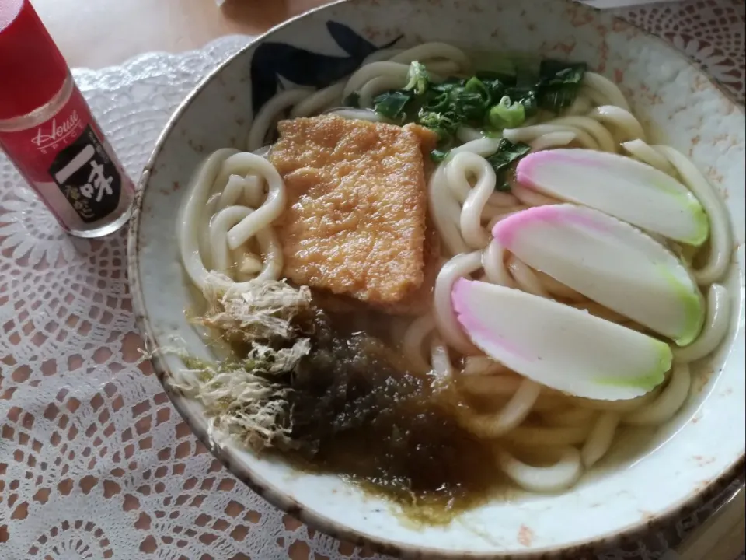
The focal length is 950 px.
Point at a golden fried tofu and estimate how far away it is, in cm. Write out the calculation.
Pixel: (352, 207)
Edge pixels: (329, 115), (378, 303)
Span in pixels = √((378 - 329)² + (303 - 115)²) = 194 px
Physical span ≈ 5.8 cm
Depth = focal length · physical span / span in pixels = 950 · 5.8 / 194 = 28.4 cm
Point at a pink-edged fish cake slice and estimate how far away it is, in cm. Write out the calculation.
Pixel: (559, 342)
Edge pixels: (451, 300), (663, 379)
Span in pixels = √((663 - 451)² + (379 - 300)²) = 226 px
Physical span ≈ 6.1 cm
Depth = focal length · physical span / span in pixels = 950 · 6.1 / 226 = 25.6 cm
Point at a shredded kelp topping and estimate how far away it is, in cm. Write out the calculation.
Pixel: (335, 403)
Edge pixels: (200, 321), (486, 489)
Span in pixels = √((486 - 200)² + (489 - 321)²) = 332 px
Physical span ≈ 9.0 cm
Depth = focal length · physical span / span in pixels = 950 · 9.0 / 332 = 25.8 cm
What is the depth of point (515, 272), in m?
0.277
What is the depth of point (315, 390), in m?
0.258
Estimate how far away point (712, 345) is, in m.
0.263
